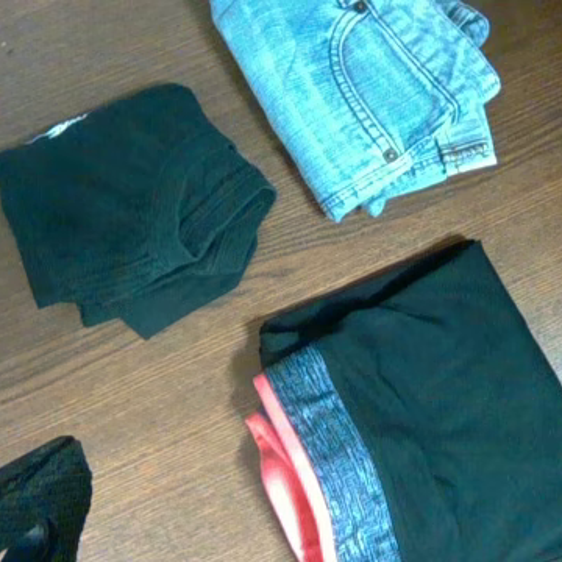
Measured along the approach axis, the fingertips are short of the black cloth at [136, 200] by 25.6 centimeters.
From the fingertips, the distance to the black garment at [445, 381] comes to 25.7 centimeters.
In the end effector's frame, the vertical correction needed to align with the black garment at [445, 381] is 13.1 centimeters down.
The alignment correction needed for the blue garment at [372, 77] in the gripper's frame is 2.9 centimeters right and 5.3 centimeters up.
